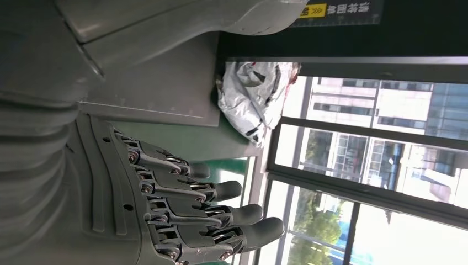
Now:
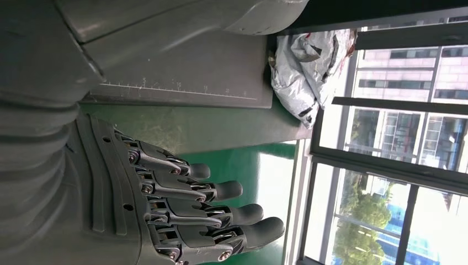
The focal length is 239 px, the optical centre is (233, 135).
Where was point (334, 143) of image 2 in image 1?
[289, 162]
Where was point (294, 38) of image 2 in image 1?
[240, 65]
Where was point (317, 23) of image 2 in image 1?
[259, 55]
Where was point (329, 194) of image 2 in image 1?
[286, 211]
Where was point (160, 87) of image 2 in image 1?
[100, 102]
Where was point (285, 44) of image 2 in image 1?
[232, 69]
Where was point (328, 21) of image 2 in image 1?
[266, 53]
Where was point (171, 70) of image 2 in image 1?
[113, 88]
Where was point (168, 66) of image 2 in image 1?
[110, 83]
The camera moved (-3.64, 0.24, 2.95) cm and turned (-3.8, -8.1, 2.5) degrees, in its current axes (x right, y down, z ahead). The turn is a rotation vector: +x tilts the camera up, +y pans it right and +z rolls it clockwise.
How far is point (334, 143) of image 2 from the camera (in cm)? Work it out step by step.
Same point in image 1: (289, 162)
Lens distortion: small
Without the rotation = (289, 162) rotated by (3.8, 8.1, -2.5) degrees = (327, 144)
Parallax in x = 327 − 334 = -7 px, too small to triangulate
Depth ≈ 234.9 cm
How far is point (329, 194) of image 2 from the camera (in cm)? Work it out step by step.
Same point in image 1: (286, 211)
Lens distortion: small
Without the rotation = (286, 211) rotated by (3.8, 8.1, -2.5) degrees = (325, 194)
Parallax in x = 325 − 329 = -4 px, too small to triangulate
Depth ≈ 237.4 cm
